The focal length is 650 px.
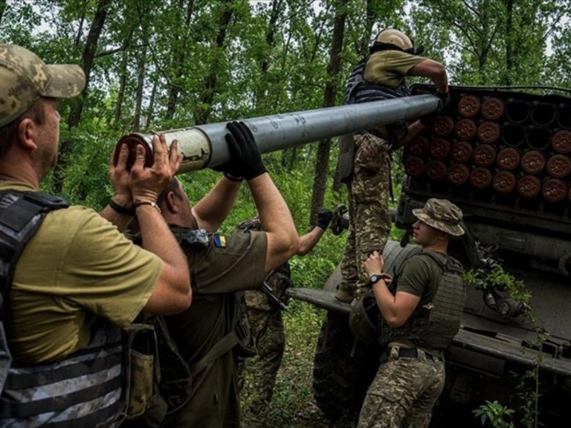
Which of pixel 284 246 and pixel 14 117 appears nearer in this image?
pixel 14 117

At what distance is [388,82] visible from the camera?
540 cm

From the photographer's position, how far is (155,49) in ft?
51.5

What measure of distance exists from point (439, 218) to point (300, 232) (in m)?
9.99

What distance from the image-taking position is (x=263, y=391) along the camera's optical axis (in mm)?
5852

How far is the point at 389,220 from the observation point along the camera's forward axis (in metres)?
5.66

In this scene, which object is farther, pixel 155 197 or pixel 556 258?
pixel 556 258

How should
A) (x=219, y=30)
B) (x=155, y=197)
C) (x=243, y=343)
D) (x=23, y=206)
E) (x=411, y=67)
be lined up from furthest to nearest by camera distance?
(x=219, y=30) > (x=411, y=67) > (x=243, y=343) > (x=155, y=197) > (x=23, y=206)

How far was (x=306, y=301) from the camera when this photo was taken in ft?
18.3

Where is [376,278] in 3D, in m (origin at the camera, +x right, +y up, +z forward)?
(0.62, -0.44, 4.47)

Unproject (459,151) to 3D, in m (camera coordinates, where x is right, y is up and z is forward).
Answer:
(1.48, 0.53, 5.57)

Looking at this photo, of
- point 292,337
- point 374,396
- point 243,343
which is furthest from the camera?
point 292,337

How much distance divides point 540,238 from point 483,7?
57.0 feet

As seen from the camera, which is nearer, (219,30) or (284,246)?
(284,246)

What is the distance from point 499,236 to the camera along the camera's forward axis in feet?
18.5

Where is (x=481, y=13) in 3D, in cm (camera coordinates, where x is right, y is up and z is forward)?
(631, 646, 2113)

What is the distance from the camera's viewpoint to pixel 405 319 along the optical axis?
430cm

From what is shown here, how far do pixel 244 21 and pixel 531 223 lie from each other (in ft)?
44.9

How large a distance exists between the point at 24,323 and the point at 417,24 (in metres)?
25.5

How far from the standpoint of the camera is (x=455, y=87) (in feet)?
18.3

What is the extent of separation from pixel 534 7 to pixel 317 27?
664 cm

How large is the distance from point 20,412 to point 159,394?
3.05 ft

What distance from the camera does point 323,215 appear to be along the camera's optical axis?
19.1 ft
